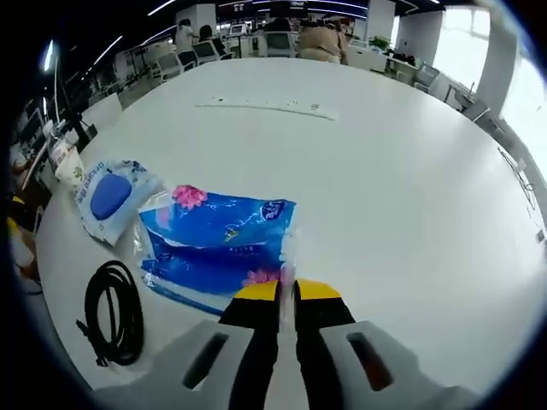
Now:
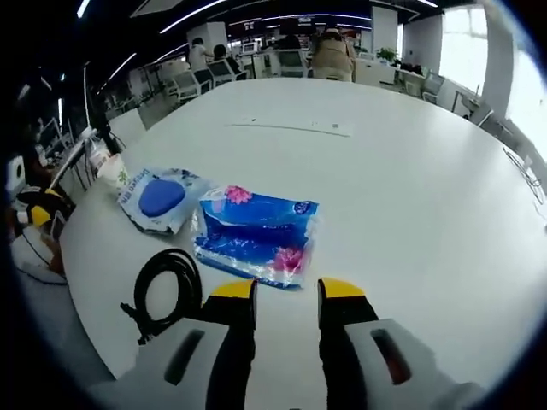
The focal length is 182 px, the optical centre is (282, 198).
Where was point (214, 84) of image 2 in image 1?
[197, 66]
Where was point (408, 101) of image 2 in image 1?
[402, 88]
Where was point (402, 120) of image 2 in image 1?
[396, 107]
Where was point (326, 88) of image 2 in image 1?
[313, 69]
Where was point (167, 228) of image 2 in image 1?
[104, 239]
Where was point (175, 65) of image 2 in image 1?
[162, 47]
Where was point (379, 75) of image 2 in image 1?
[369, 62]
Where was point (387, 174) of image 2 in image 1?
[379, 170]
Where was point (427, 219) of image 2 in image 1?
[428, 232]
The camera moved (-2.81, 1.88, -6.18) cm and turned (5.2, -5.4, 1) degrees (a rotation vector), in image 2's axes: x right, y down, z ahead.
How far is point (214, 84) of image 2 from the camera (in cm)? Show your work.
Match in image 1: (197, 66)
Lens distortion: too large to triangulate
Estimated depth: about 240.7 cm
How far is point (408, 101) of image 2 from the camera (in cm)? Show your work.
Match in image 1: (402, 88)
Lens distortion: too large to triangulate
Estimated depth: about 55.9 cm
